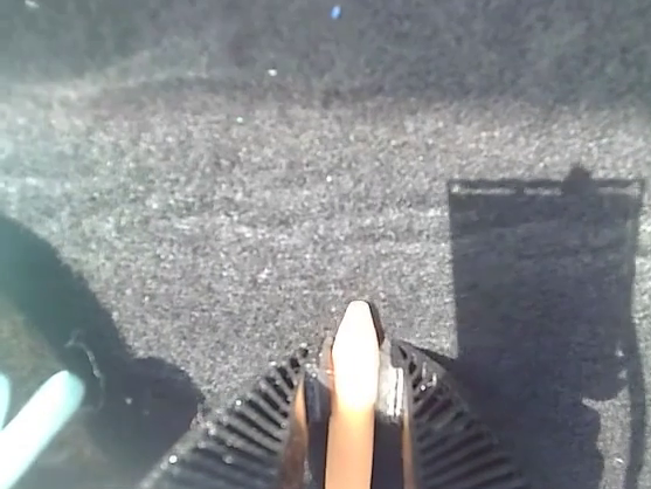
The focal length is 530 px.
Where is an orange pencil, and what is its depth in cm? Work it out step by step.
Pixel: (353, 399)
Edge pixels: (329, 430), (374, 432)
Size in the image = sqrt((374 - 329)**2 + (432 - 430)**2) = 45 px
Real size ~ 1.0 cm
Depth = focal length * real size / size in the image = 530 * 1.0 / 45 = 11.8 cm
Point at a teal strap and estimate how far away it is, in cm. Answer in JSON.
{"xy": [35, 427], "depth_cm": 11.0}
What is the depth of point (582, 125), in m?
0.095
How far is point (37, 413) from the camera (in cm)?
11.1
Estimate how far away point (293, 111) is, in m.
0.095
